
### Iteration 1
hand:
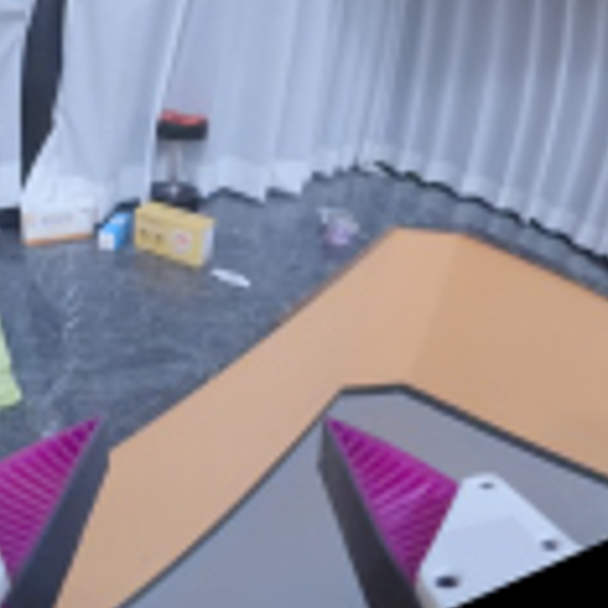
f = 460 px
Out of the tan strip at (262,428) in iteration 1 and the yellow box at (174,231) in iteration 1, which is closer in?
The yellow box

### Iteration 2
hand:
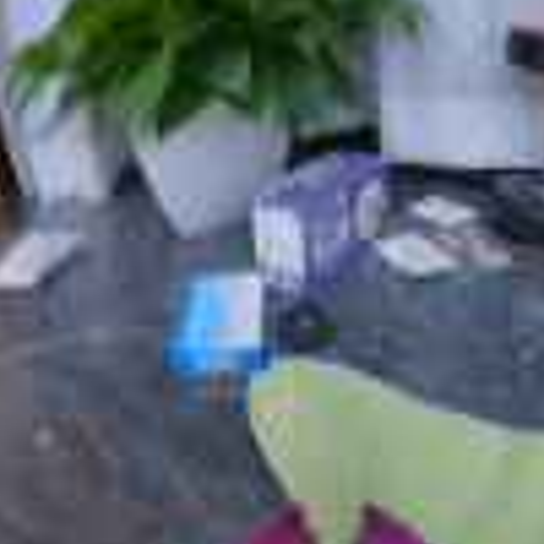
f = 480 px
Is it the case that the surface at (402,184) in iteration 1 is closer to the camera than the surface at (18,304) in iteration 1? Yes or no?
No
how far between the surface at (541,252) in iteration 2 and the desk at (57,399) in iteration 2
Approx. 0.54 metres
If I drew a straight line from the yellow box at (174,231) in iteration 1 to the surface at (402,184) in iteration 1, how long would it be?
Approx. 1.37 metres
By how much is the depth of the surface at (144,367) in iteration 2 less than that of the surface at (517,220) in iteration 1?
1.63 metres
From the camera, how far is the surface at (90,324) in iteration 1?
Approx. 0.73 metres
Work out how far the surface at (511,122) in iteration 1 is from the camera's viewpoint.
Approx. 1.86 metres
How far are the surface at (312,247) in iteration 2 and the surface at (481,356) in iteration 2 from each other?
Approx. 0.18 metres
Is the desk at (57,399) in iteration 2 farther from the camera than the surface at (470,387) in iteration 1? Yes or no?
No
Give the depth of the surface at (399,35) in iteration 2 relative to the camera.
Approx. 0.54 metres
